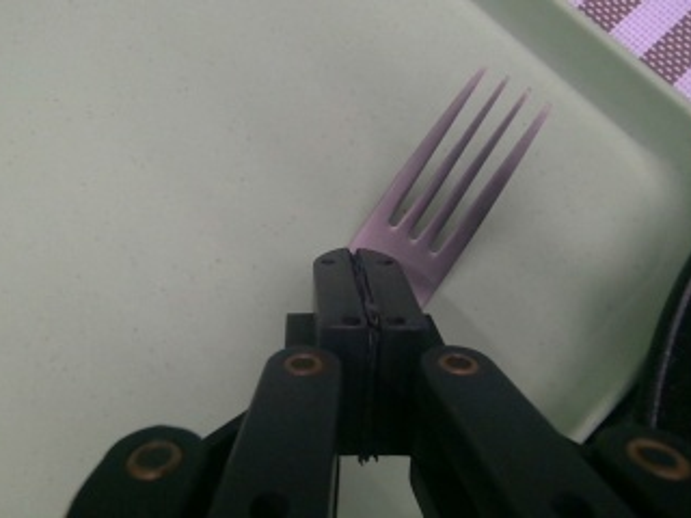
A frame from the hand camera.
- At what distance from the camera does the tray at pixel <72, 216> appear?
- 12.0 centimeters.
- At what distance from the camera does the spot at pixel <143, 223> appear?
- 12.1 centimeters.
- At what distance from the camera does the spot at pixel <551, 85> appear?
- 13.4 centimeters.
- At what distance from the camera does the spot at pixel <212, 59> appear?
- 13.1 centimeters.
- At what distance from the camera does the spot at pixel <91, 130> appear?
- 12.5 centimeters.
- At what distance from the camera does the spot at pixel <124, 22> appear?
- 13.2 centimeters.
